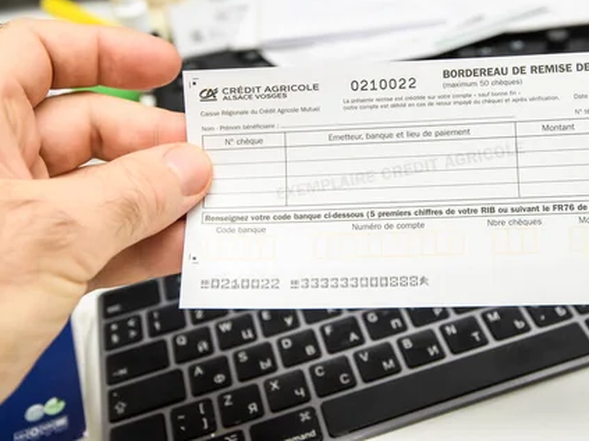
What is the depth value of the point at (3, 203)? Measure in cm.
36.4 cm.

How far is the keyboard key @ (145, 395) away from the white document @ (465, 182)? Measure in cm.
13.9 cm.

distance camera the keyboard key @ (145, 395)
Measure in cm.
41.6 cm.

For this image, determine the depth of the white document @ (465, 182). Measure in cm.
39.9 cm.

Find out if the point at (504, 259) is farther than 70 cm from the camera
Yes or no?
No.

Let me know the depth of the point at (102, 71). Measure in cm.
44.4 cm.

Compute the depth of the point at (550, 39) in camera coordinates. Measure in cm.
53.1 cm.

